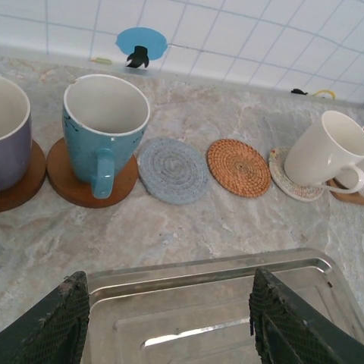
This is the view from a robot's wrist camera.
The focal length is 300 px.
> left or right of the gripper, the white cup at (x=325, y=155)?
Right.
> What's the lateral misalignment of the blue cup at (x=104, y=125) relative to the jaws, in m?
About 0.072 m to the left.
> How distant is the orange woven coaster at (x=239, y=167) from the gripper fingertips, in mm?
Something like 377 mm.
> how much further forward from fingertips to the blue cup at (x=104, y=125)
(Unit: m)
0.258 m more.
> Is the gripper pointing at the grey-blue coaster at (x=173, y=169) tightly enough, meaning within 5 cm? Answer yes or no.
No
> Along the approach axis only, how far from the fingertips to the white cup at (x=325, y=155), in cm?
30.2 cm.
